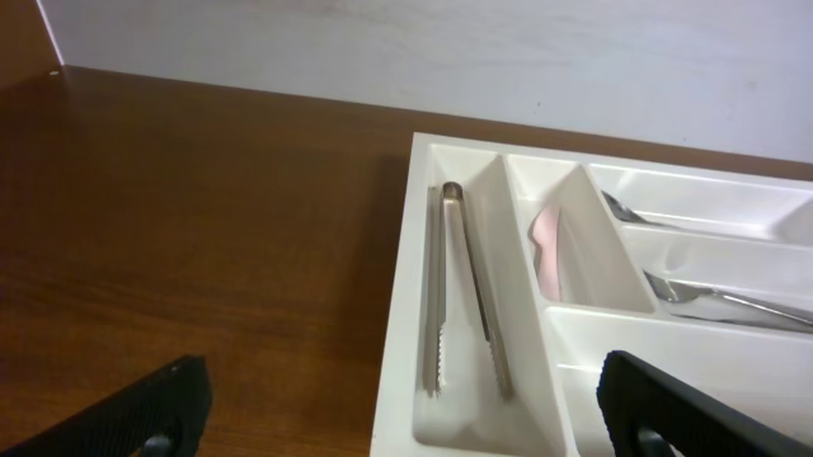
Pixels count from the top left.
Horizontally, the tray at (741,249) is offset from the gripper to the right.
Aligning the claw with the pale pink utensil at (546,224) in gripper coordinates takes 134 mm to the right and 98 mm down.
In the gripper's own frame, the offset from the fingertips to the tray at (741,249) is 274 mm to the right, 90 mm down and 223 mm forward.
